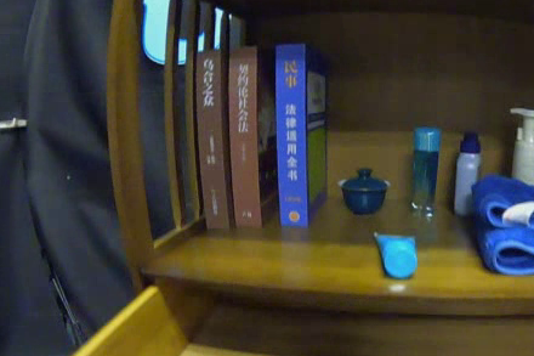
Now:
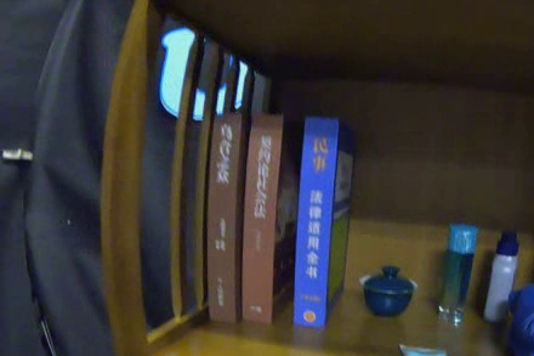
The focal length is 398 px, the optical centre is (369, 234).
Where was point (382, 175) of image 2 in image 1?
[353, 92]
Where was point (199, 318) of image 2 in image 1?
[198, 227]
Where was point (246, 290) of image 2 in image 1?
[237, 199]
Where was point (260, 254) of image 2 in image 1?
[246, 164]
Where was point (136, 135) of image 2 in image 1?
[133, 72]
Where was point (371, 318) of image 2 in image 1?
[352, 217]
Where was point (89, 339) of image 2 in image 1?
[100, 287]
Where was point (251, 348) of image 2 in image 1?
[244, 246]
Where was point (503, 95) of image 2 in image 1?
[459, 16]
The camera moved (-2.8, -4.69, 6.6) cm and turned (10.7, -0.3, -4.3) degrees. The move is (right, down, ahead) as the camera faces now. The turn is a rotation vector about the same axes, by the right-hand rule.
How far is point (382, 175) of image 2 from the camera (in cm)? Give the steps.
In image 1: (353, 92)
Lens distortion: too large to triangulate
Estimated depth: about 60.8 cm
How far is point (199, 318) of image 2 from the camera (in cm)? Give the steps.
In image 1: (198, 227)
Lens distortion: too large to triangulate
Estimated depth: about 42.5 cm
